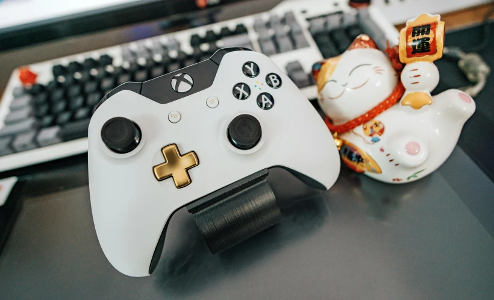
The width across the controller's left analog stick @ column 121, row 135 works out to 2.3 cm.
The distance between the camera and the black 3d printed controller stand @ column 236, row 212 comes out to 21.6 cm.
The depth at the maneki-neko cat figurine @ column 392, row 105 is 22.6 cm.
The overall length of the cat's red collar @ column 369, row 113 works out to 5.4 cm.
